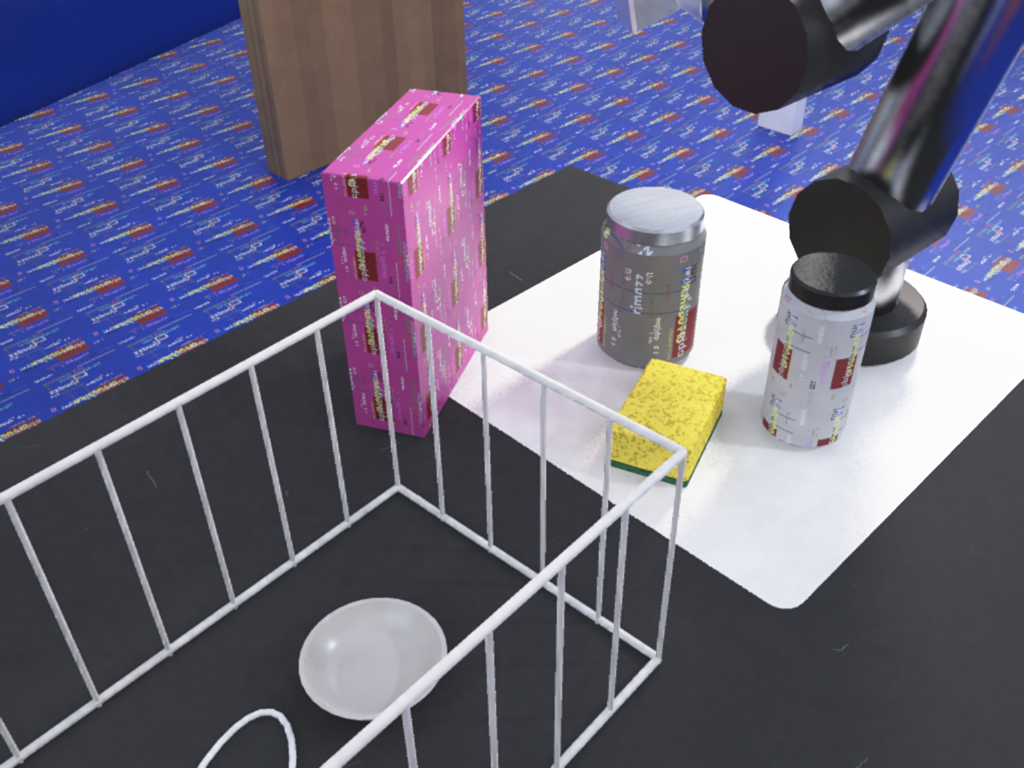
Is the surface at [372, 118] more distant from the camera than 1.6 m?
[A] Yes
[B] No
A
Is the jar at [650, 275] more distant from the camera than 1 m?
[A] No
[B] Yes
A
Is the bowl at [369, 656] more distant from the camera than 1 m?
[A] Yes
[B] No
B
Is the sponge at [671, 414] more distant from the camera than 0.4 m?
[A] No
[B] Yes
B
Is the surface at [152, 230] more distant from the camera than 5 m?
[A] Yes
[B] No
B
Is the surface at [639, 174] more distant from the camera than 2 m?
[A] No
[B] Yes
B
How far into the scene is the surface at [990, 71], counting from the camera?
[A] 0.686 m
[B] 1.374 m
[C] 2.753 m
A
